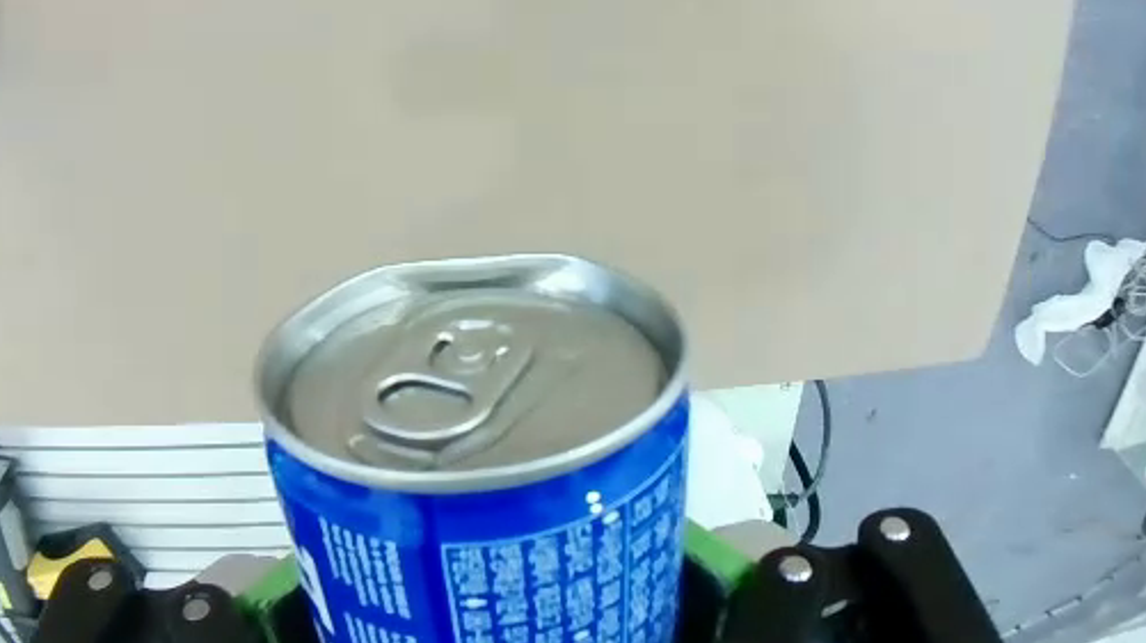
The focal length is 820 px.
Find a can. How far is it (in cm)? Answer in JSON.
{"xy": [476, 417], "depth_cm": 8.4}
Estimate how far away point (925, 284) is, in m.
0.438
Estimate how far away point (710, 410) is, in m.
0.601
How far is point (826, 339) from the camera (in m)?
0.448
